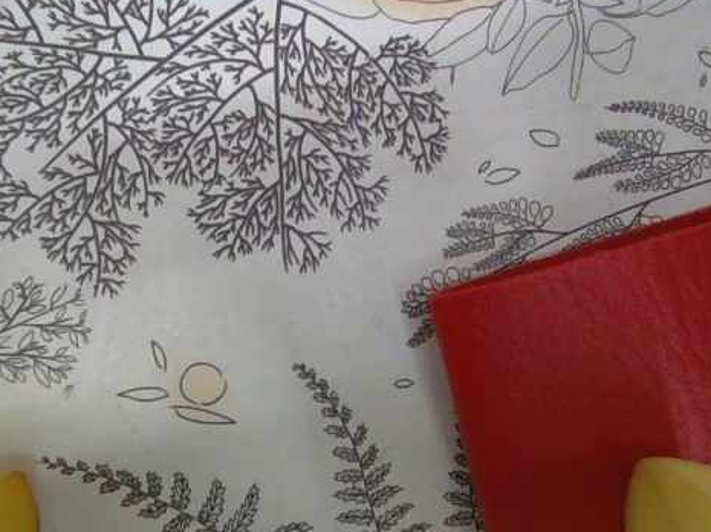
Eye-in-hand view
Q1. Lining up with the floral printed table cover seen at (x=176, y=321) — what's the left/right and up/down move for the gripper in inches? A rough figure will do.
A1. 1 inch to the left, 1 inch up

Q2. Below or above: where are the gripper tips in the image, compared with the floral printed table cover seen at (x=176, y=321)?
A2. below

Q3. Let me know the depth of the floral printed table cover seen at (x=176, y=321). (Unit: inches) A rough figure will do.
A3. 4 inches

